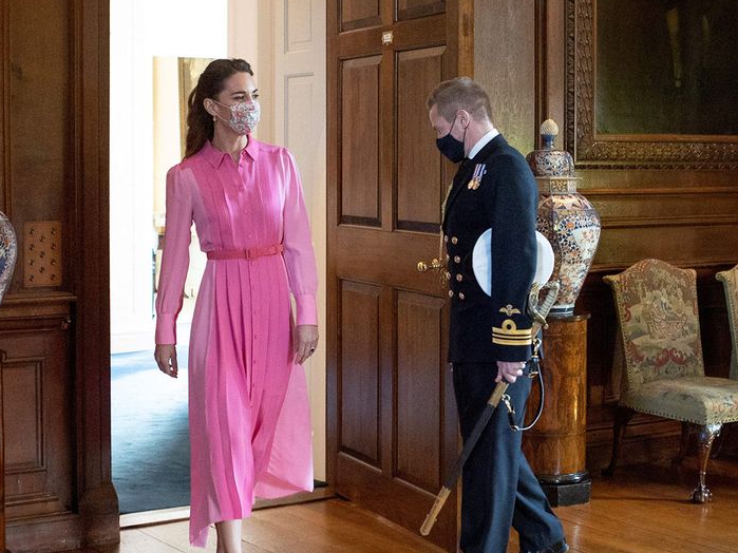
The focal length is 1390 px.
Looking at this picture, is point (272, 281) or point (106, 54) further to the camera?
point (106, 54)

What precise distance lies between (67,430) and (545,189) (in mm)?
2050

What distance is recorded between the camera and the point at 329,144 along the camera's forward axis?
5.58 m

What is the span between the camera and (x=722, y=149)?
6653 mm

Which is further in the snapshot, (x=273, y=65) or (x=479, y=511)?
(x=273, y=65)

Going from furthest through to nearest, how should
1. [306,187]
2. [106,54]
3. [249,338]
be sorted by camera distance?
[306,187], [106,54], [249,338]

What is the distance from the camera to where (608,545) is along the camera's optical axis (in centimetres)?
505

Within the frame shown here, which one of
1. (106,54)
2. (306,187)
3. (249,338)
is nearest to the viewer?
(249,338)

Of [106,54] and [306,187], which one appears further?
[306,187]

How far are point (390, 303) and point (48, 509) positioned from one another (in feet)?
4.84

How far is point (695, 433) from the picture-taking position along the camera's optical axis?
6.38 m

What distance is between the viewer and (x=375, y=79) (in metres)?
5.28

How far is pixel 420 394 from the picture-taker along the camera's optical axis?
5.11 meters

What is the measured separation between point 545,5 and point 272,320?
232 centimetres

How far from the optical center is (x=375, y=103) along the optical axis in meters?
5.28

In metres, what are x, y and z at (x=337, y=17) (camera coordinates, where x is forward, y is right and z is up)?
(5.54, -0.13, 1.02)

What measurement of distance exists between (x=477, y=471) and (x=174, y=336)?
1.03 metres

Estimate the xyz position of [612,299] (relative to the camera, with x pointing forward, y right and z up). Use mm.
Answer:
(6289, 1078, -102)

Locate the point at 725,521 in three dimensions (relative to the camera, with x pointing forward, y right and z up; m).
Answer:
(5.42, 1.36, -0.94)

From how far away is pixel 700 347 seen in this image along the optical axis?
20.6ft

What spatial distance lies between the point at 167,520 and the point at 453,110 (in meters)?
2.06

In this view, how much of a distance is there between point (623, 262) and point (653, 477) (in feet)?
3.15

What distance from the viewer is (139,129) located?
10.6 metres
